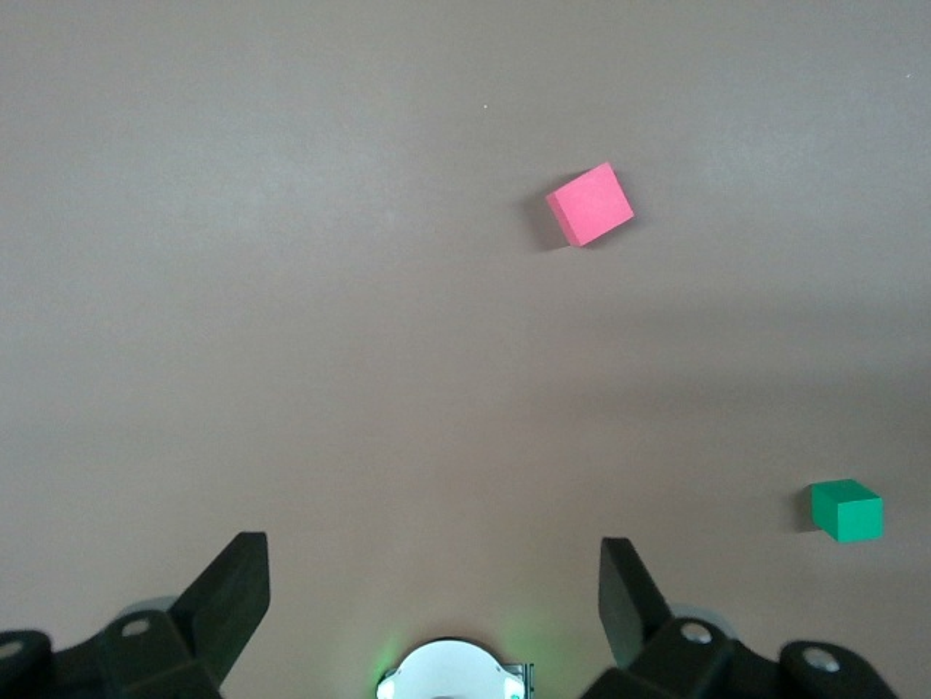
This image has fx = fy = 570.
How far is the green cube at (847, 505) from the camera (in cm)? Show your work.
True size ≈ 7.2 cm
Endpoints: (847, 479), (847, 542)
Size in the image = 542 - 479 = 63 px
Depth = focal length * true size / size in the image = 570 * 7.2 / 63 = 65.1 cm
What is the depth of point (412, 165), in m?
0.598
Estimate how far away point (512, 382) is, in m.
0.646
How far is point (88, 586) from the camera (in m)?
0.707
